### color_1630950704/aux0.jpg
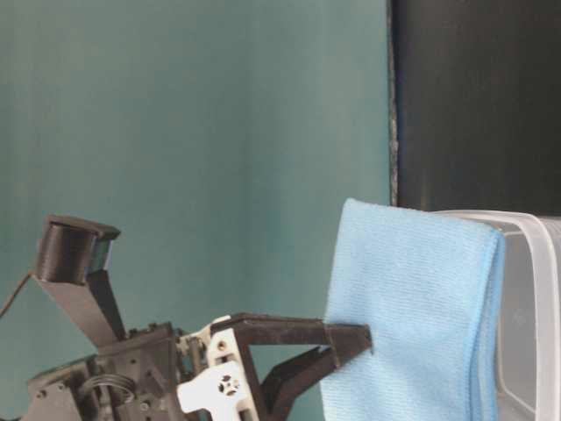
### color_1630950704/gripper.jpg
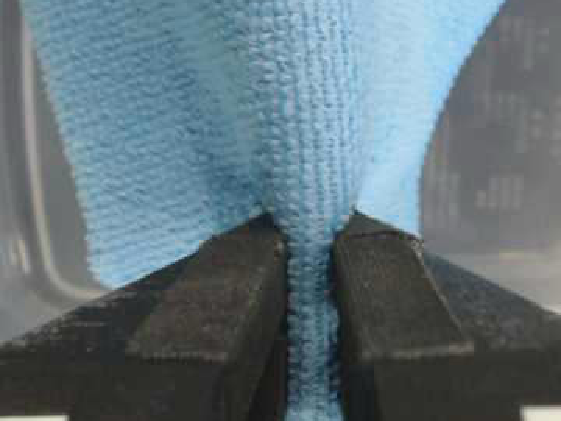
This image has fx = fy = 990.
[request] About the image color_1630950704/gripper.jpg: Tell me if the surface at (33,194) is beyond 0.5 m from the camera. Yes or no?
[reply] no
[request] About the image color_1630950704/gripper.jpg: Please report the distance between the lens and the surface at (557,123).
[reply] The camera is 0.258 m from the surface at (557,123).
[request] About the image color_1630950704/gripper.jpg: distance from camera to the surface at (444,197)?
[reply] Close to 0.265 m.
